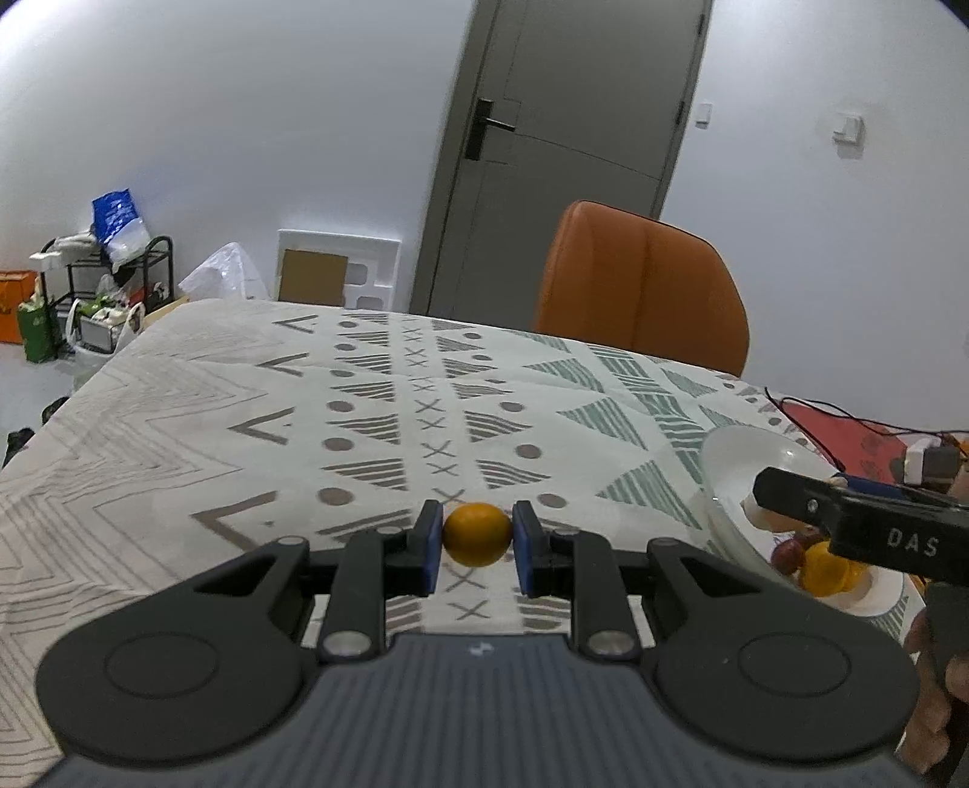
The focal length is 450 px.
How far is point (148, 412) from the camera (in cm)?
24.3
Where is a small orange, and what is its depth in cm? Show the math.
Position in the image: (476, 529)
Endpoints: (477, 503), (477, 567)
Apparent size = 567 − 503 = 64 px
True size ≈ 1.9 cm
Depth = focal length × true size ÷ apparent size = 450 × 1.9 ÷ 64 = 13.4 cm
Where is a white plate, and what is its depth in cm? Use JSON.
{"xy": [734, 453], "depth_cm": 31.9}
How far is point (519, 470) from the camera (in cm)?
28.2
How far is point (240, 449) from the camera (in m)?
0.238
